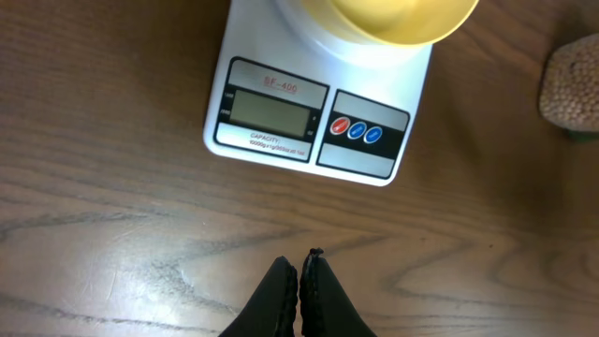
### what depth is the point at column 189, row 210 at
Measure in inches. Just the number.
8

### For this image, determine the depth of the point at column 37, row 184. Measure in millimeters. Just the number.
173

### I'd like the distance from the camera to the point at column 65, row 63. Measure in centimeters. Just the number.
17

